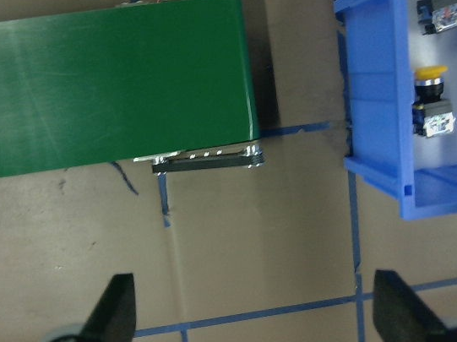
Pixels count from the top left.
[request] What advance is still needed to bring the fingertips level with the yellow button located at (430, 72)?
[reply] The forward offset of the yellow button located at (430, 72) from the gripper's fingertips along the gripper's axis is 30.7 centimetres.
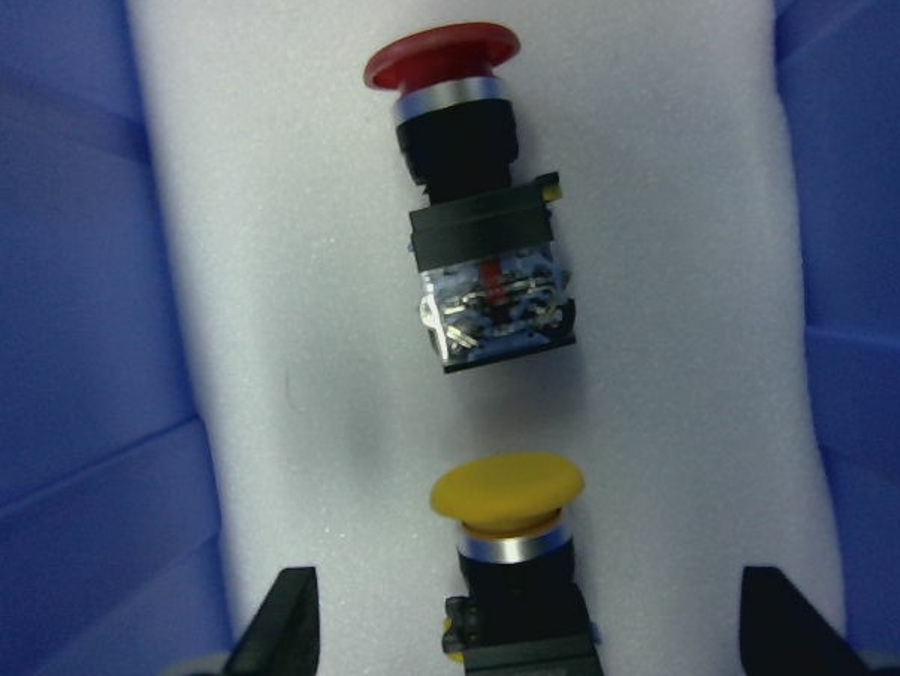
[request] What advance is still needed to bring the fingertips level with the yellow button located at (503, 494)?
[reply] The forward offset of the yellow button located at (503, 494) from the gripper's fingertips along the gripper's axis is 1.1 centimetres.
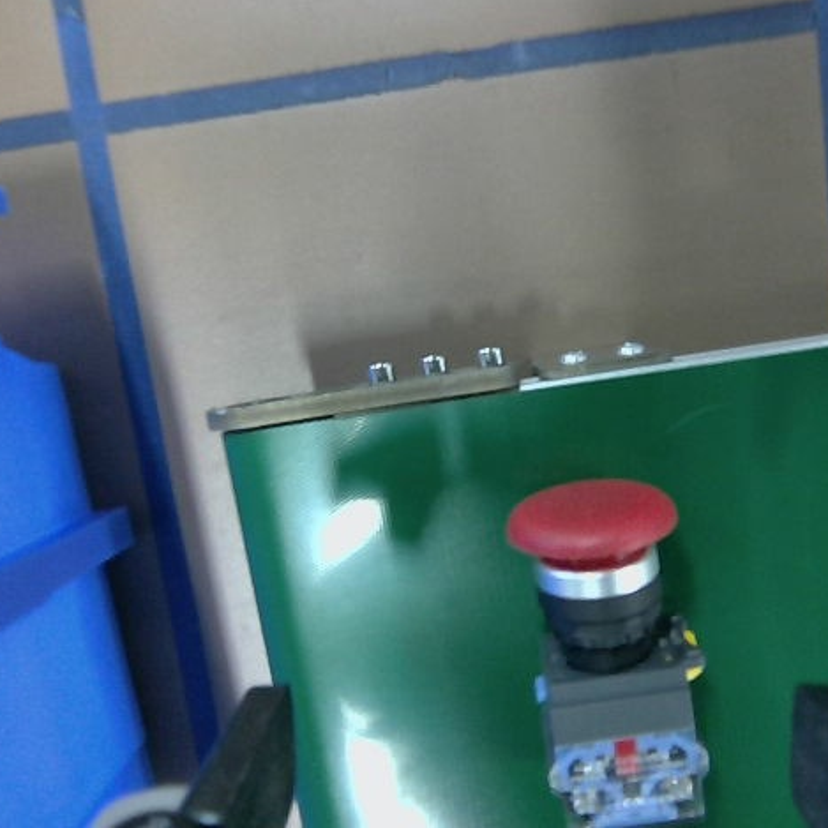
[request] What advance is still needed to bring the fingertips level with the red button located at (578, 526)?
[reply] The forward offset of the red button located at (578, 526) from the gripper's fingertips along the gripper's axis is 4.4 centimetres.
